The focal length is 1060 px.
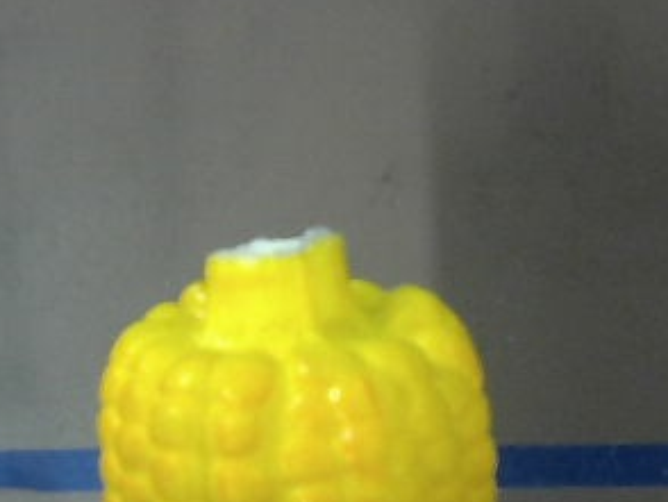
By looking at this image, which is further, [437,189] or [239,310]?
[437,189]

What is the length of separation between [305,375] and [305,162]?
11.7 cm

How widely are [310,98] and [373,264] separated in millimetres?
39

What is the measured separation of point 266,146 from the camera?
0.231 m

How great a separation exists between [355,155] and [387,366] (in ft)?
0.371

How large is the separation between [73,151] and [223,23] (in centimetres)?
4.3

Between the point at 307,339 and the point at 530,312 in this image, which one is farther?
the point at 530,312

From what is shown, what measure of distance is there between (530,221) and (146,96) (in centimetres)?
8.8

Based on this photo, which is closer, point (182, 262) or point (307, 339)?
point (307, 339)

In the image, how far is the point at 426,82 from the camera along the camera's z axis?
231mm

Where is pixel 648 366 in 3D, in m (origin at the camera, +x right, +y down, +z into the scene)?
(0.070, 0.026, 0.244)

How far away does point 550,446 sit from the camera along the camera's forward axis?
245mm

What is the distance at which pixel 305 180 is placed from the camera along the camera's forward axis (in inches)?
9.15

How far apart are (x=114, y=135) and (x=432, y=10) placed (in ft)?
0.242

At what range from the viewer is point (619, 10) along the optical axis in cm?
23.2

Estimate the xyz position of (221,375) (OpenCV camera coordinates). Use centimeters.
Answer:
(-1.3, 1.4, 12.1)

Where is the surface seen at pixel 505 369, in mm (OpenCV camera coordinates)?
(38, 26, 242)

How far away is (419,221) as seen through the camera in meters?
0.236

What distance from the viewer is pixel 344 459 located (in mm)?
118

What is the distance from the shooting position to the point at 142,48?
0.741 ft

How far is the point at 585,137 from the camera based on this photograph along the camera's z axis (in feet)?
0.773
